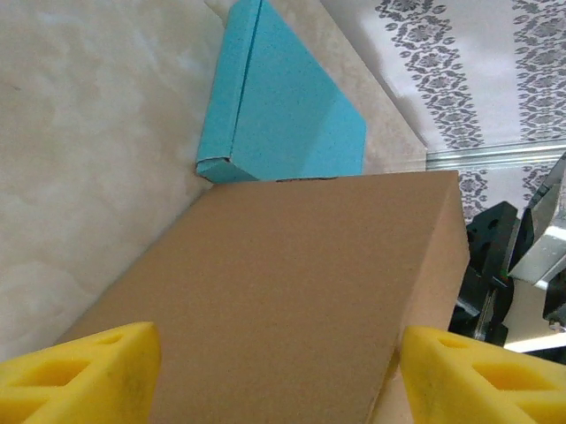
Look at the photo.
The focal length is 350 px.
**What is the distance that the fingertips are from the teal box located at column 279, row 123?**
19.5 cm

